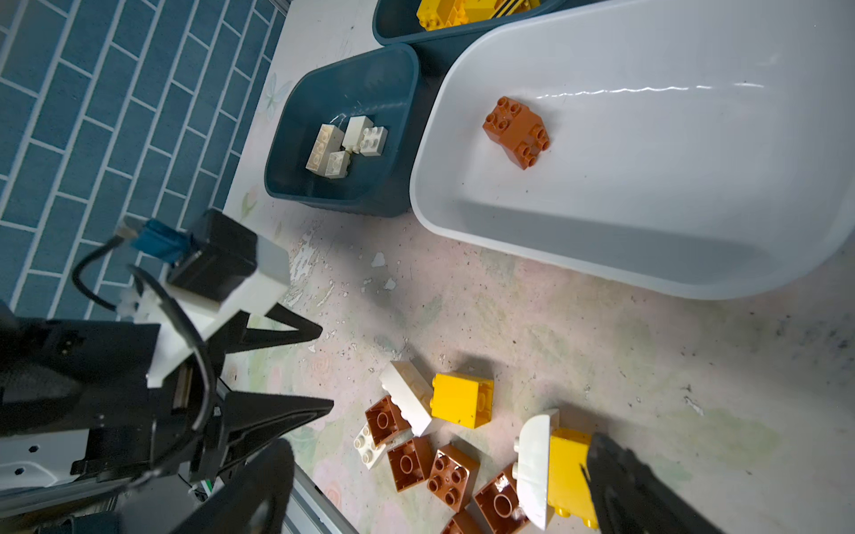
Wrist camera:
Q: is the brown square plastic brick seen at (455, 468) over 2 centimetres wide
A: Yes.
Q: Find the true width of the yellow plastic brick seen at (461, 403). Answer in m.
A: 0.047 metres.
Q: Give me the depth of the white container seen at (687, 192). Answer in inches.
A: 8.1 inches.
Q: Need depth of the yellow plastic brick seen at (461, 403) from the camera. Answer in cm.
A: 23.2 centimetres.
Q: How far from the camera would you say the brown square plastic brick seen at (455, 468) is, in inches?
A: 9.4 inches.
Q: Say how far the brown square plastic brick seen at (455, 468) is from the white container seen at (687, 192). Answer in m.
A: 0.252 metres.
